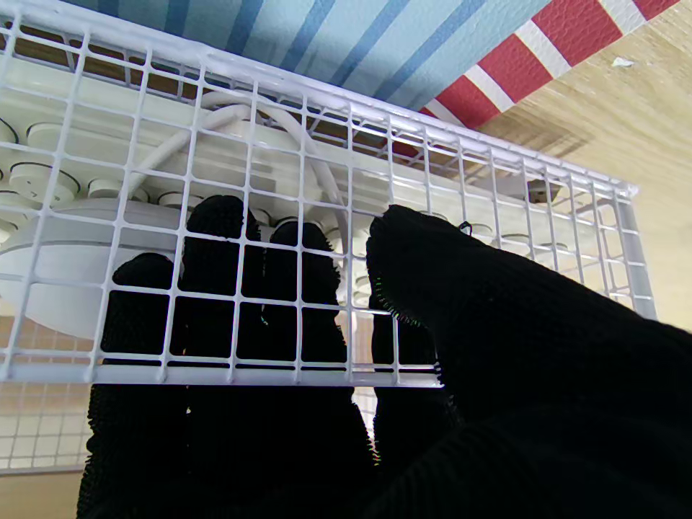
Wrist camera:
Query: Depth ordering question: the spot at 228,253 in front of the spot at 396,81 relative to the camera?
Result: yes
Query: So how far away from us is the spot at 626,138 in this picture?
Result: 17 cm
Query: What distance is the spot at 595,129 from the camera at?
Result: 17 cm
Query: From the spot at 216,101, how far is the spot at 107,130?
Result: 3 cm
Query: What's the distance to the spot at 107,130 from the camera position?
Result: 11 cm
Query: I want to know how far the spot at 652,45 is from the camera.
Result: 12 cm
Query: At what distance from the camera does the spot at 216,101 appear?
Result: 11 cm
Query: What's the straight distance from the spot at 396,81 over to the spot at 228,253?
Result: 8 cm
